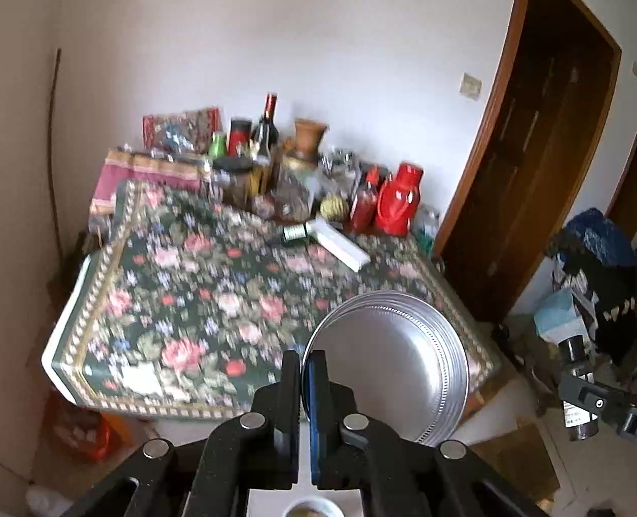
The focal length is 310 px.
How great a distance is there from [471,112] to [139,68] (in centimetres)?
112.4

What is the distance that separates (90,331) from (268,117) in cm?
63.7

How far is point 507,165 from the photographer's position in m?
1.639

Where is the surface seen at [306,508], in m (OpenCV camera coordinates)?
(-0.027, 0.726, 0.693)

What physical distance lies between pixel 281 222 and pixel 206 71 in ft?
1.728

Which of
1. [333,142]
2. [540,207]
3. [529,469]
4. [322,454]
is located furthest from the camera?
[540,207]

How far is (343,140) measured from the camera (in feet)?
3.207

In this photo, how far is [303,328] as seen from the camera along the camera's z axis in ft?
1.552

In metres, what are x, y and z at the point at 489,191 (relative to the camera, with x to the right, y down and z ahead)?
(1.120, -0.458, 1.799)

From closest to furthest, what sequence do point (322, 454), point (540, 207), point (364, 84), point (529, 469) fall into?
point (322, 454)
point (529, 469)
point (364, 84)
point (540, 207)

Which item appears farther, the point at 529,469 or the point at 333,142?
the point at 333,142

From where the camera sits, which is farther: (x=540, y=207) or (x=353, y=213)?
(x=540, y=207)

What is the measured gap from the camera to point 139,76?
702 mm

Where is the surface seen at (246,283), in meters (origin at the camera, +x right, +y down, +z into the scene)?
(-0.125, 0.043, 0.529)

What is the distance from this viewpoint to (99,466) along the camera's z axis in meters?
0.634

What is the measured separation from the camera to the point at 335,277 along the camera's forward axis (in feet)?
1.976

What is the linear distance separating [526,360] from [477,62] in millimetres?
1511

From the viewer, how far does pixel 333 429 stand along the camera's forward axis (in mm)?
76

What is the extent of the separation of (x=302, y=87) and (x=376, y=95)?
238 millimetres

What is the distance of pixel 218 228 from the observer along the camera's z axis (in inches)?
25.11

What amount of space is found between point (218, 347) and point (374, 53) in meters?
0.924

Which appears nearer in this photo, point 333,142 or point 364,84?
point 364,84

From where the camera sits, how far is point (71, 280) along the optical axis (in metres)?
0.901
